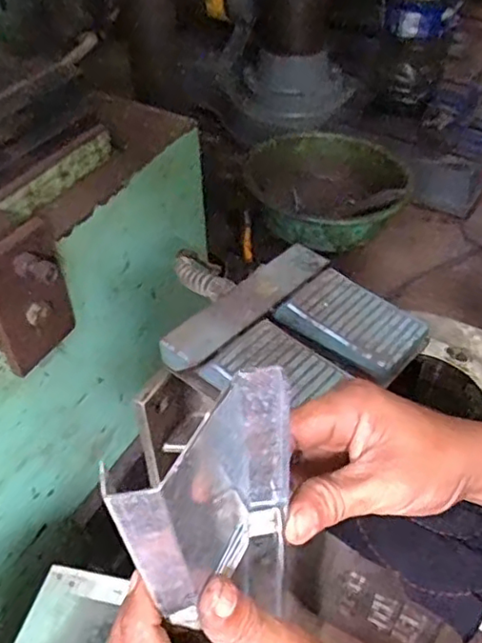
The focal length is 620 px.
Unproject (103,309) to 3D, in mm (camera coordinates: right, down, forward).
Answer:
(-147, -13, 680)

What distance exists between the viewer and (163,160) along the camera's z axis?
697mm

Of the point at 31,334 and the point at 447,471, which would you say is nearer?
the point at 447,471

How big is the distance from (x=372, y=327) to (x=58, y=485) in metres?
0.408

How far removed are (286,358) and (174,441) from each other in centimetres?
14.1

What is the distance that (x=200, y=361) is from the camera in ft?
1.534

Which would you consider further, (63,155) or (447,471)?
(63,155)

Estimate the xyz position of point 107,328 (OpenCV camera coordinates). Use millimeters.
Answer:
(-147, 8, 700)

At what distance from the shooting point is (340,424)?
31.1cm

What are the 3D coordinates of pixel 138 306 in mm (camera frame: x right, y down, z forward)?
(-119, -17, 738)

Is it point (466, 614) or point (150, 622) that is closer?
point (150, 622)

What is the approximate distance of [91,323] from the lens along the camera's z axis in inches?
26.41

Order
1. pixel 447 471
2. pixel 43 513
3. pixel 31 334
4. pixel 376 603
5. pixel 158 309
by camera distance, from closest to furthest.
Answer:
1. pixel 447 471
2. pixel 376 603
3. pixel 31 334
4. pixel 43 513
5. pixel 158 309

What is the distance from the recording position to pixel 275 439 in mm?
259

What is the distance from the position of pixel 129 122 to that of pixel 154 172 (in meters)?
0.057

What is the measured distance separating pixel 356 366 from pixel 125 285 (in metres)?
0.319

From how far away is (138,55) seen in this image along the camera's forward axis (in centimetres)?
68.6

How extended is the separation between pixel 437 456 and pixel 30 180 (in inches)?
17.00

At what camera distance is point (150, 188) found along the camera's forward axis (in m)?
0.692

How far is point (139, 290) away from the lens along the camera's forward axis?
73.2cm

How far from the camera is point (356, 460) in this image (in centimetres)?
31.9

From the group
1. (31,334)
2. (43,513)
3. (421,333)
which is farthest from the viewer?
(43,513)

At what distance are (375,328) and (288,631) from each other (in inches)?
10.28
